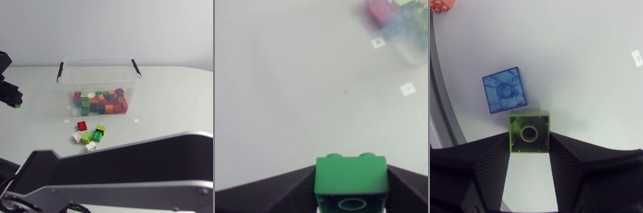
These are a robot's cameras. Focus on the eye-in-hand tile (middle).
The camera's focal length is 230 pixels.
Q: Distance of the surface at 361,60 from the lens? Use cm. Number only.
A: 31.8
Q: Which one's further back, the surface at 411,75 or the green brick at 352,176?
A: surface at 411,75
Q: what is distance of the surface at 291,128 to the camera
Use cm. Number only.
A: 30.8
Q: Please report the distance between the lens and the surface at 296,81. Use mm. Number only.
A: 329
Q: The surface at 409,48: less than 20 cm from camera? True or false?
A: False
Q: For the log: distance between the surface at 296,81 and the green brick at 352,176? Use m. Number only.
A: 0.250
